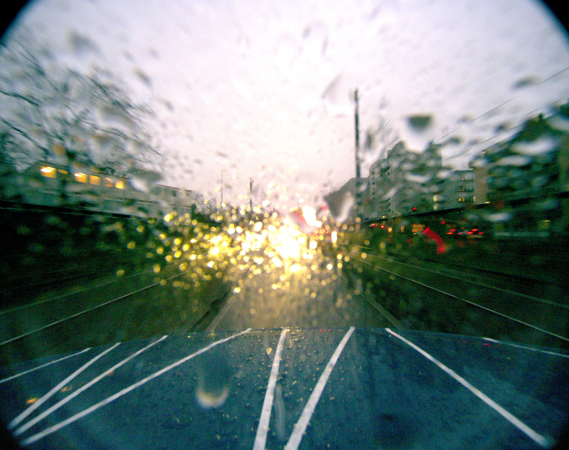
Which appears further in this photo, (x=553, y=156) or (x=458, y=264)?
(x=553, y=156)

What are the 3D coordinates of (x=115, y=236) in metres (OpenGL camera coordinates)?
(-11.00, -0.62, -12.94)

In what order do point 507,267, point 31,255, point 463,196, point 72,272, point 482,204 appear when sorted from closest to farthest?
point 507,267 → point 72,272 → point 31,255 → point 482,204 → point 463,196

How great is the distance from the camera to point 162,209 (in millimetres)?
30589

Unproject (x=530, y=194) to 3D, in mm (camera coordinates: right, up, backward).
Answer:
(36685, 4837, -29933)

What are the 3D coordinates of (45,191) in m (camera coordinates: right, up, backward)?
(-24.42, 3.67, -20.30)

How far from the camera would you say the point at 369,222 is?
65.4m

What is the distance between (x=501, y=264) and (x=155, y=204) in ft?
116

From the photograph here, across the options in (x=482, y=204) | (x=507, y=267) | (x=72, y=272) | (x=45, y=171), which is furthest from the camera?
(x=482, y=204)

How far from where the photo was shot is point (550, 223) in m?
29.0

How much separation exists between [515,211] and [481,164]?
12.5 metres

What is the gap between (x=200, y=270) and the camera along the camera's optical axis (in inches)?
225

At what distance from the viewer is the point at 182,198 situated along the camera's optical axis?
33.5 metres

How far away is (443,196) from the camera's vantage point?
2835 inches

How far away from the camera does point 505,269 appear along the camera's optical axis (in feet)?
20.0

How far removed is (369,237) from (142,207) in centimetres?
3188

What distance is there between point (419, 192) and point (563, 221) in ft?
179

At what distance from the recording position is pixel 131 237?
14.2 m

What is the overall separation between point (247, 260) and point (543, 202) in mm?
44775

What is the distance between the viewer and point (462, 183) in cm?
6584

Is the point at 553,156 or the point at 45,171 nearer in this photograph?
the point at 45,171

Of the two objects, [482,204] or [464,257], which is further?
[482,204]

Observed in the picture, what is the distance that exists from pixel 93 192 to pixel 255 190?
2198 cm
